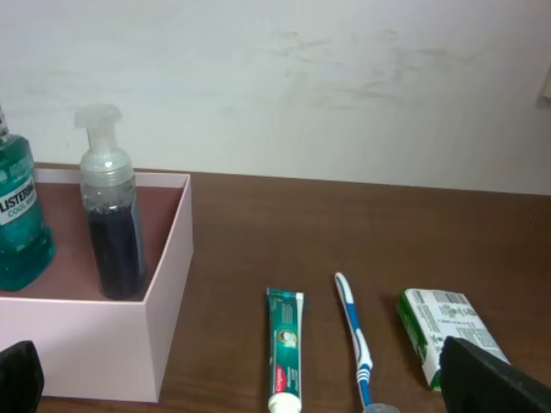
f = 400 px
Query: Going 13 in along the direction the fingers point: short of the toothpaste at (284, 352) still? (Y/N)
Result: N
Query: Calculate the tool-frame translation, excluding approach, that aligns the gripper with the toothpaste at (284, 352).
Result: 3.9 cm to the right; 14.1 cm down
